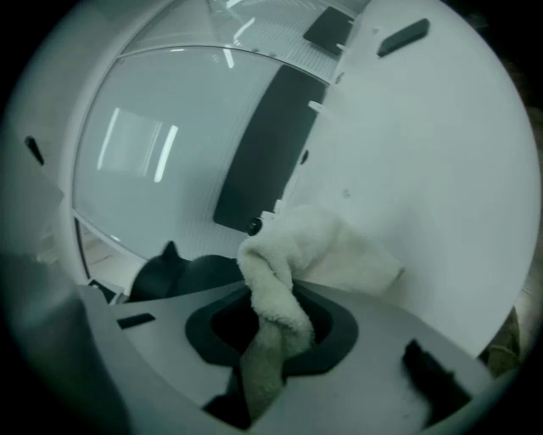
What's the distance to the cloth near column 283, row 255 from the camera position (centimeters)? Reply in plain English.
Along the camera's viewing axis, the cloth near column 283, row 255 is 9.8 cm out.
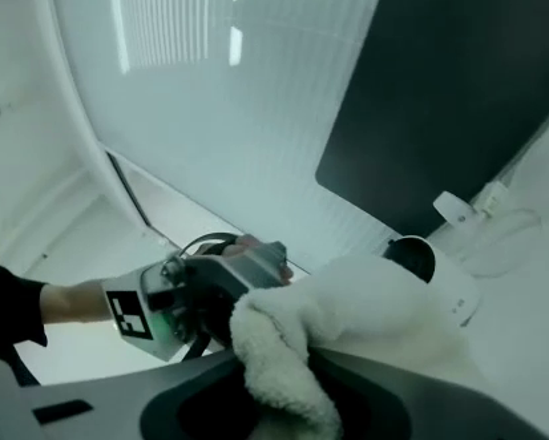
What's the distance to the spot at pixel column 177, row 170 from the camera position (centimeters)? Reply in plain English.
Along the camera's viewing axis, the spot at pixel column 177, row 170 is 74.2 cm out.
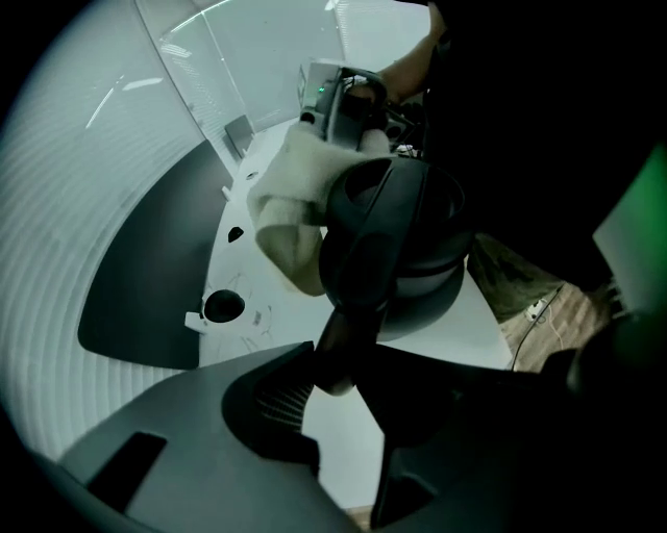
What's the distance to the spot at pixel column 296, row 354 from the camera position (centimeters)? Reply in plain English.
Along the camera's viewing axis, the spot at pixel column 296, row 354 is 7.6 cm out.
